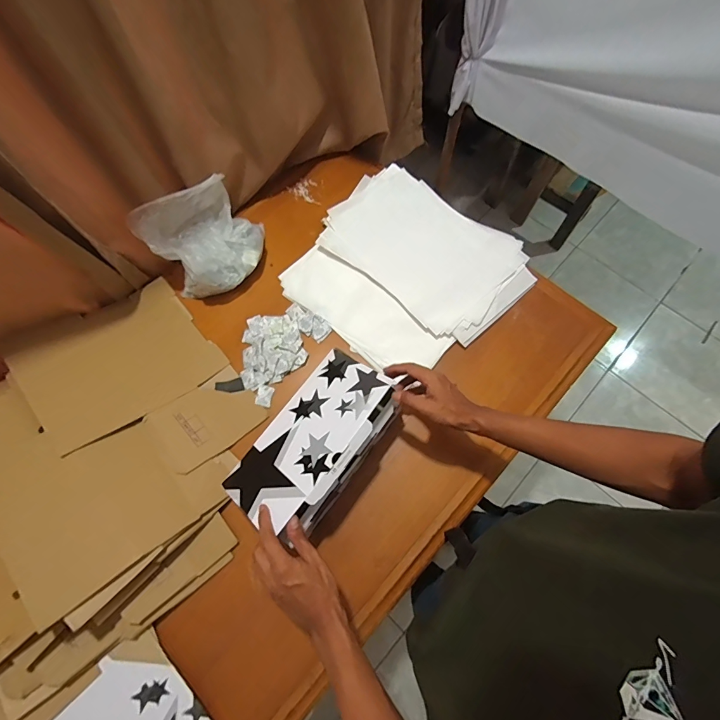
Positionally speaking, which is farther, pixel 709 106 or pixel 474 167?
pixel 474 167

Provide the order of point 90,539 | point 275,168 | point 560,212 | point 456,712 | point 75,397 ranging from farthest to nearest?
point 560,212
point 275,168
point 75,397
point 90,539
point 456,712

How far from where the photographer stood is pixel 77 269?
68.5 cm

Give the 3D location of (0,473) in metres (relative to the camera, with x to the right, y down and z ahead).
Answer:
(-0.552, 0.174, 0.604)

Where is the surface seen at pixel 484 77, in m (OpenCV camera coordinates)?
(0.298, -0.676, 0.942)

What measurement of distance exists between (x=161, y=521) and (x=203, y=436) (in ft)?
0.497

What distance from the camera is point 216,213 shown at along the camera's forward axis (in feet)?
2.654

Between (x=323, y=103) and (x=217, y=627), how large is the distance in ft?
3.294

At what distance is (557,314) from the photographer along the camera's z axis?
80.4 cm

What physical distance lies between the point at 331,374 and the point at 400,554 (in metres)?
0.326

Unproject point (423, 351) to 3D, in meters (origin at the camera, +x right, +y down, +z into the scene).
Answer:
(0.124, -0.017, 0.765)

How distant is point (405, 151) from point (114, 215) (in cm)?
74.5

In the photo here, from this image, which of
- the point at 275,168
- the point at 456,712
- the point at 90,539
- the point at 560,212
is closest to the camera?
the point at 456,712

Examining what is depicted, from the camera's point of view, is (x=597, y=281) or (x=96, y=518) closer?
(x=96, y=518)

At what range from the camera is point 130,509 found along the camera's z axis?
62.3cm

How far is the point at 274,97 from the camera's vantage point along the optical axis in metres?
0.737

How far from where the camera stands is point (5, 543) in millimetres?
570

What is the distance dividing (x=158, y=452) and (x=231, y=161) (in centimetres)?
57.7

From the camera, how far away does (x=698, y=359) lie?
1.582m

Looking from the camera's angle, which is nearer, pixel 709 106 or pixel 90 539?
pixel 90 539

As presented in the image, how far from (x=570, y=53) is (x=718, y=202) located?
1.430 ft

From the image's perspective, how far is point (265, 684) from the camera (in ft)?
2.035

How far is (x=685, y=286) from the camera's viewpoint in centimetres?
165.7
